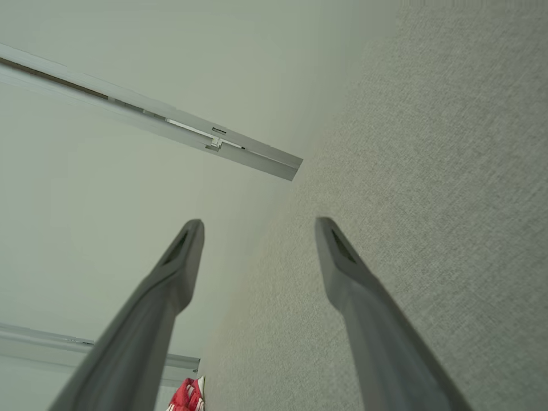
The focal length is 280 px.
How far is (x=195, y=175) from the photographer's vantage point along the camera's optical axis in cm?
76.2

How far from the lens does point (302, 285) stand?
0.313 m

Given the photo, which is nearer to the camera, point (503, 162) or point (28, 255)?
point (503, 162)

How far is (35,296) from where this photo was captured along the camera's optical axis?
3.122 feet

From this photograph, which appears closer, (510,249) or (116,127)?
(510,249)

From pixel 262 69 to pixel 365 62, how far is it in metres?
0.323

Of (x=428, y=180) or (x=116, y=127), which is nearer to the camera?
(x=428, y=180)

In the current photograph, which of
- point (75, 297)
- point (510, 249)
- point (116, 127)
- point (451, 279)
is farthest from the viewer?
point (75, 297)

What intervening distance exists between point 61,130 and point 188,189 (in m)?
0.347

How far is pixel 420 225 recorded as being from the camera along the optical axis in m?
0.200

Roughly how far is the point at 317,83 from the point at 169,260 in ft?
2.152

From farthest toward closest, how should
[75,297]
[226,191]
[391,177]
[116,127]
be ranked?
1. [75,297]
2. [226,191]
3. [116,127]
4. [391,177]

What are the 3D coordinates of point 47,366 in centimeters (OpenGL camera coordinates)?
(-99.9, -71.4, -114.0)

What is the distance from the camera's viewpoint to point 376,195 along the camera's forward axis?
249 mm

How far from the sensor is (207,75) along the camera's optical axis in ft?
2.039

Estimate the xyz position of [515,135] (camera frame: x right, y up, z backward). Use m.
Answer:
(0.131, 0.038, -0.161)

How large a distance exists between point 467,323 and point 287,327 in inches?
7.69

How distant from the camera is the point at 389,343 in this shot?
0.065 metres

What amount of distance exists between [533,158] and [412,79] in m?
0.137

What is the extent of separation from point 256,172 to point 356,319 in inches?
28.18

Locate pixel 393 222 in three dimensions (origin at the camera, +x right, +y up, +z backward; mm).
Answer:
(90, -13, -222)

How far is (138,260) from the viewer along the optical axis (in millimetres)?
909

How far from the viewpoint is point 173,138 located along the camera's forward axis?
700mm
